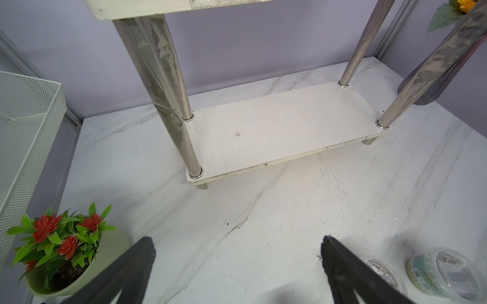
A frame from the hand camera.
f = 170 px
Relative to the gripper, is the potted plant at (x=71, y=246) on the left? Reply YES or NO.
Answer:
YES
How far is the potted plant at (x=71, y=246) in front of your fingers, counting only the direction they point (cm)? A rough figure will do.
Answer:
9 centimetres
